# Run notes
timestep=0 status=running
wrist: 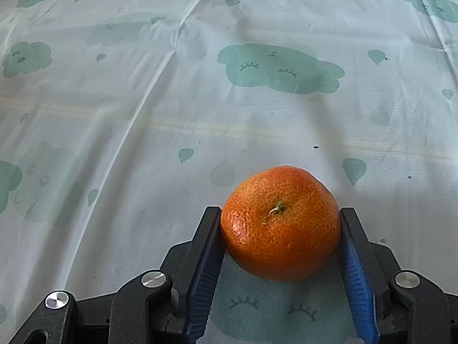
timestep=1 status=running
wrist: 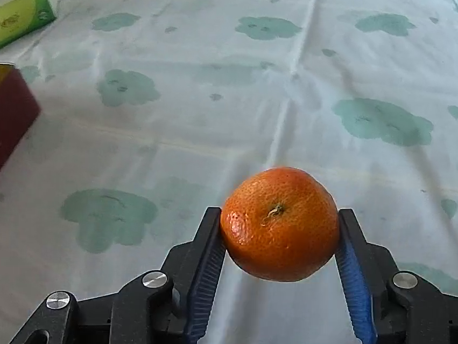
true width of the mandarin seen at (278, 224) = 4 cm
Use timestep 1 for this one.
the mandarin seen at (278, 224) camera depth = 10 cm
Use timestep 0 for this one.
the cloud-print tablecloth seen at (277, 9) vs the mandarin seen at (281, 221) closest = the mandarin
